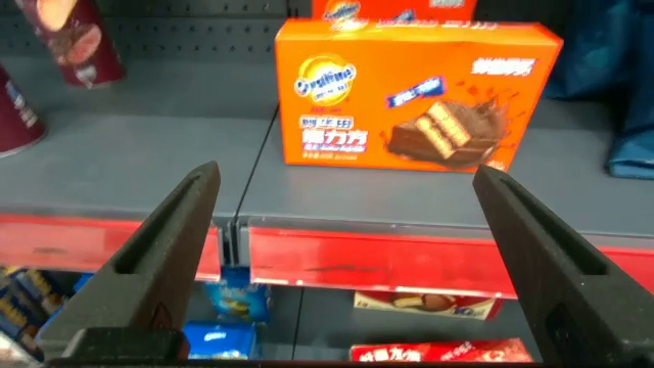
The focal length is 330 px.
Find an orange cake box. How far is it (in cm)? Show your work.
Pixel: (410, 95)
Opposite edges: (279, 92), (537, 98)
Apparent span = sqrt((537 - 279)**2 + (98 - 92)**2) = 258 px
True span ~ 17.6 cm
Depth = focal length * true span / apparent span = 330 * 17.6 / 258 = 22.5 cm
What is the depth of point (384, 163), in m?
0.265
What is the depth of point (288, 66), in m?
0.223
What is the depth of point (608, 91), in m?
0.334
